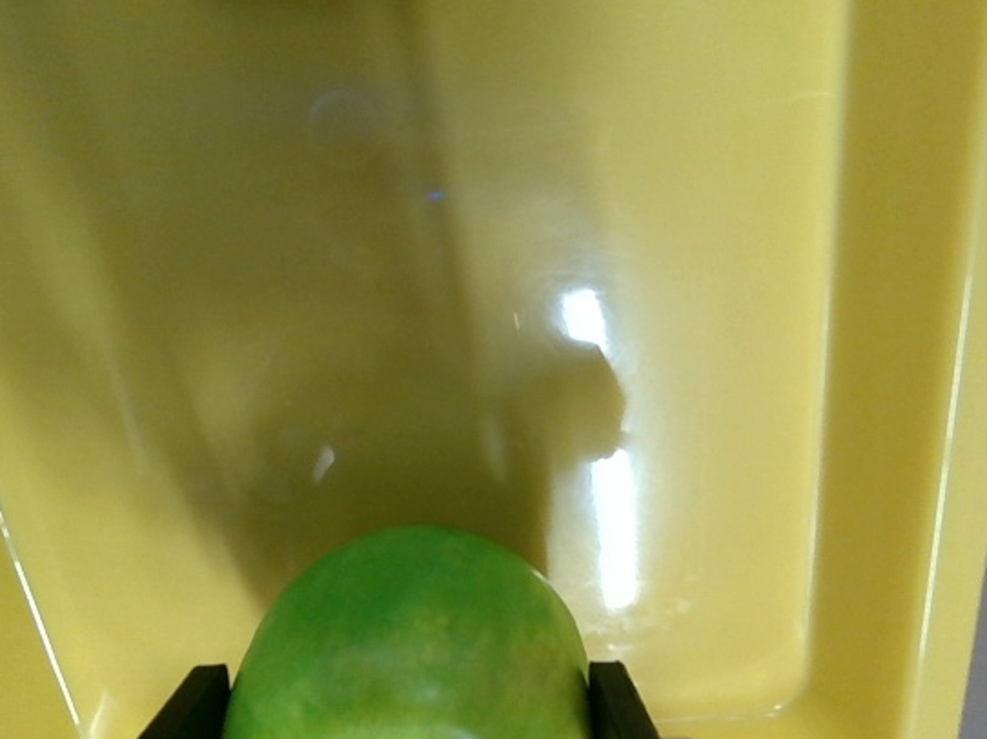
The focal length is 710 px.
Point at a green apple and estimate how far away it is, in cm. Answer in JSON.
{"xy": [408, 716], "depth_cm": 11.8}
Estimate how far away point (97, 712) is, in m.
0.204
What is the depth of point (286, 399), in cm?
17.1
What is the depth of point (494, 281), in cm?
16.1
